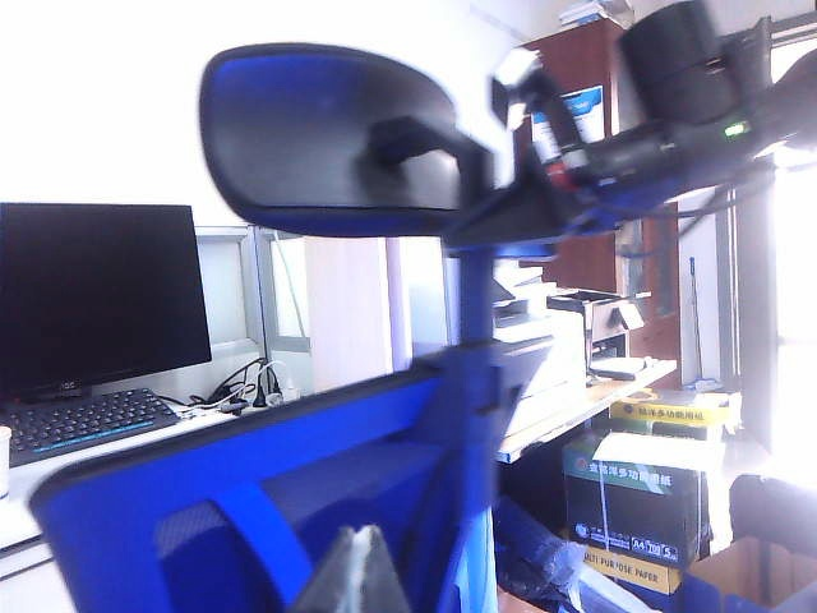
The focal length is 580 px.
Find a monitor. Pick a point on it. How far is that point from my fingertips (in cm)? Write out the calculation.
Where the fingertips would meet: at (362, 540), depth ≈ 9.5 cm
Monitor: at (104, 296), depth ≈ 110.4 cm
Ahead = object depth − fingertip depth = 110.4 − 9.5 = 100.9 cm
Right of the fingertips ≈ -58.8 cm
Down from the fingertips ≈ -5.9 cm
Distance = √(ahead² + right² + down²) = √(100.9² + (-58.8)² + (-5.9)²) = 116.9 cm
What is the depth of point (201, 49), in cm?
140.7
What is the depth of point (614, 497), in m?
1.58
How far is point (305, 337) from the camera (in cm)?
140.9
